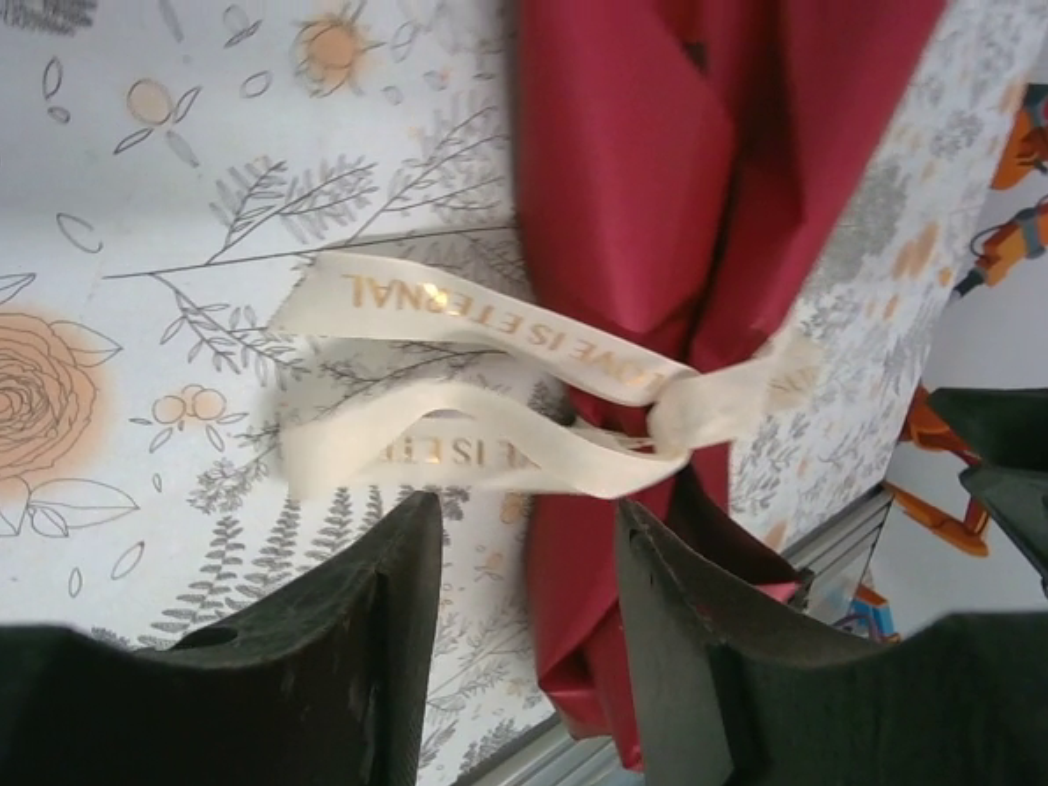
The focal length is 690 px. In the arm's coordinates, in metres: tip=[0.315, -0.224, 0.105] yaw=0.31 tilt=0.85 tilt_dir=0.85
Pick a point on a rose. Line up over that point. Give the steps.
Rose: pixel (29, 391)
Going straight down, the gripper lands at: (309, 383)
Gap right in the image ≈ -0.069 m
Gap up in the image ≈ 0.020 m
Image right, in the arm's axes = (cos(yaw), sin(yaw)) = (cos(0.31), sin(0.31)) = (0.952, 0.305)
Image up, in the arm's axes = (-sin(yaw), cos(yaw)) = (-0.305, 0.952)
Move = gap right * image right + gap up * image up = -0.069 * (0.952, 0.305) + 0.020 * (-0.305, 0.952) = (-0.072, -0.002) m
New position = tip + move = (0.315, -0.224) + (-0.072, -0.002) = (0.243, -0.226) m
Length of the move = sqrt((-0.072)^2 + (-0.002)^2) = 0.072 m
Lined up before the move (within 0.02 m)? 0.072 >= 0.02, so no
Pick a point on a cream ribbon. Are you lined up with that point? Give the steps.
Cream ribbon: pixel (384, 438)
Going straight down, the gripper lands at: (309, 383)
Gap right in the image ≈ 0.018 m
Gap up in the image ≈ -0.022 m
Image right, in the arm's axes = (cos(yaw), sin(yaw)) = (cos(0.31), sin(0.31)) = (0.952, 0.305)
Image up, in the arm's axes = (-sin(yaw), cos(yaw)) = (-0.305, 0.952)
Move = gap right * image right + gap up * image up = 0.018 * (0.952, 0.305) + (-0.022) * (-0.305, 0.952) = (0.024, -0.015) m
New position = tip + move = (0.315, -0.224) + (0.024, -0.015) = (0.339, -0.239) m
Length of the move = sqrt(0.024^2 + (-0.015)^2) = 0.028 m
Lined up (within 0.02 m)? 0.028 >= 0.02, so no
